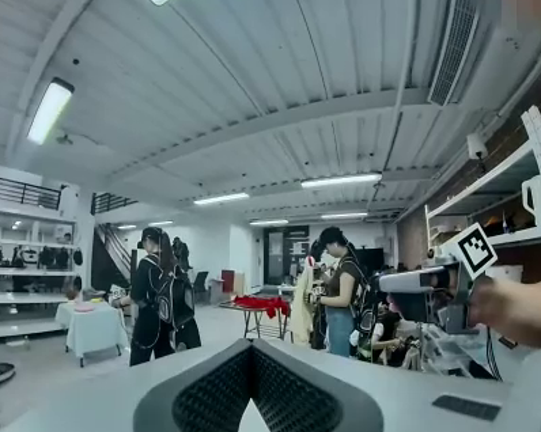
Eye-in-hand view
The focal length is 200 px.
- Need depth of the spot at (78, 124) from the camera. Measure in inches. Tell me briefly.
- The spot at (78, 124) appears at a camera distance of 75.0 inches.
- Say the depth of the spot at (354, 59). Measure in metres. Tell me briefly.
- The camera is separated from the spot at (354, 59) by 1.552 metres.
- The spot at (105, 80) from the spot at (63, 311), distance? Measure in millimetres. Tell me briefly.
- The straight-line distance between the spot at (105, 80) and the spot at (63, 311) is 2694 millimetres.
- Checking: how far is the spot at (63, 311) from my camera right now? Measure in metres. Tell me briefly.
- From where the picture was taken, the spot at (63, 311) is about 1.615 metres away.
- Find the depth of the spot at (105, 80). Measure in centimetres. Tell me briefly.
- The spot at (105, 80) sits 145.0 centimetres from the camera.
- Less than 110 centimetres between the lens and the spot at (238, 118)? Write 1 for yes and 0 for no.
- 0
